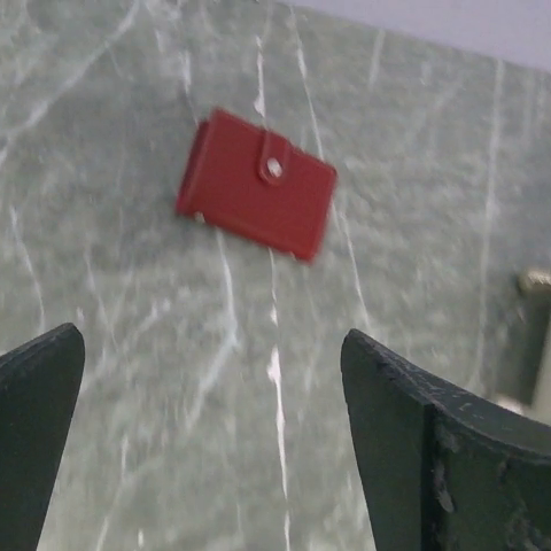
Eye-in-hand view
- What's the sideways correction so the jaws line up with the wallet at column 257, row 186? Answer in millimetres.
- right 23mm
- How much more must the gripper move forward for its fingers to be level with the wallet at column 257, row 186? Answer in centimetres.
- approximately 18cm
